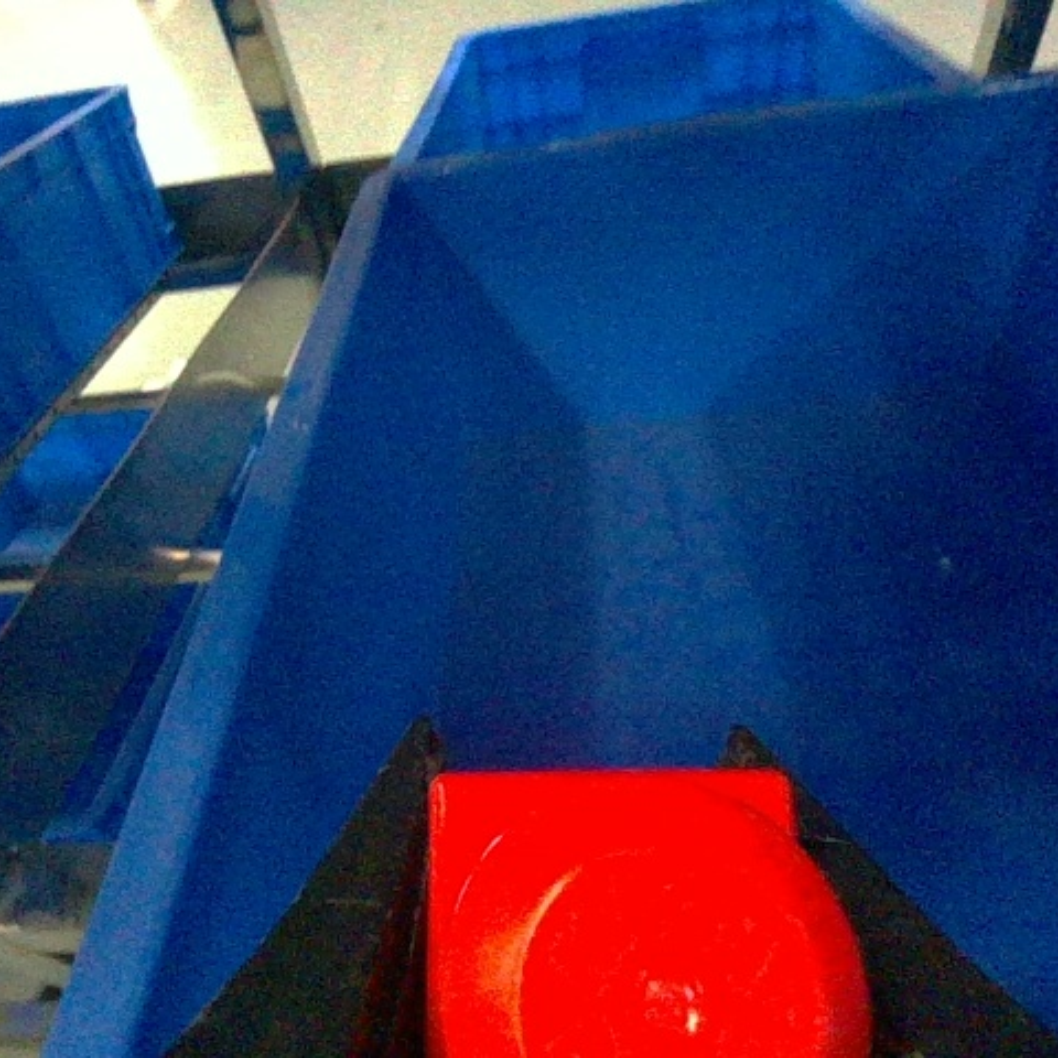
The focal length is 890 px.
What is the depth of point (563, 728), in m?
0.395
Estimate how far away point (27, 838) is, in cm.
39.9
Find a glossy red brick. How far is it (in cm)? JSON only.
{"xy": [627, 913], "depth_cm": 6.3}
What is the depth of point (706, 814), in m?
0.067
